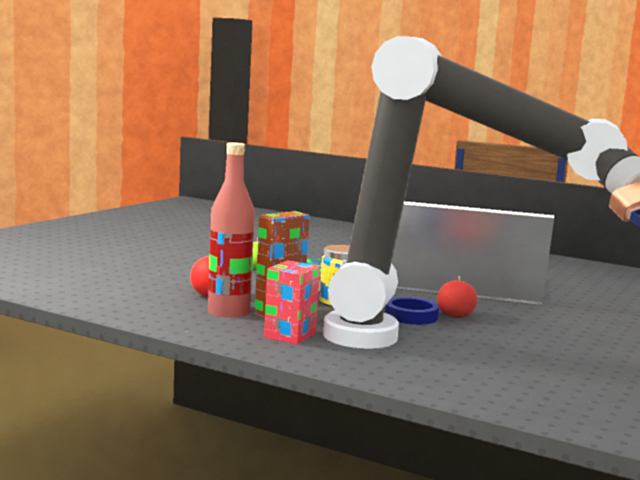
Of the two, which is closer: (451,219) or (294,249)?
(294,249)

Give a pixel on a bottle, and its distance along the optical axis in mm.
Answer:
(231, 242), 1566 mm

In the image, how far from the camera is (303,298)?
146.7 cm

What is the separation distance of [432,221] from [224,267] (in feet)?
1.392

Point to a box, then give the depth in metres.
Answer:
[291, 301], 1.461 metres

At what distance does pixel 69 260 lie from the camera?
6.325 feet

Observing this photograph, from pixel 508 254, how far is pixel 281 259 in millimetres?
459

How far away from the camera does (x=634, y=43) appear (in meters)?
5.896

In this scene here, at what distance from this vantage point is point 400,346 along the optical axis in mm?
1493

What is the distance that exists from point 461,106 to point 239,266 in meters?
0.470

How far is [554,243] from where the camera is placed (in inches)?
89.74

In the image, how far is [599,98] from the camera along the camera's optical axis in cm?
587.4

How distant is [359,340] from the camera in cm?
145.8

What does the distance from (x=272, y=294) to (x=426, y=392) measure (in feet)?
1.042

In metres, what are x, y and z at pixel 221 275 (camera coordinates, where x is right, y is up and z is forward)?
(-0.172, -0.062, 1.581)

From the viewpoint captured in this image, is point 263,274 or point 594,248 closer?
point 263,274

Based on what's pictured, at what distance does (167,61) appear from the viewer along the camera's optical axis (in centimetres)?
468.0

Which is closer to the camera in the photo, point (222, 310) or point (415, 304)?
point (222, 310)

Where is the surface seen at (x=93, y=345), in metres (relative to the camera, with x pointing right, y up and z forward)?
(-0.868, -0.404, 3.476)
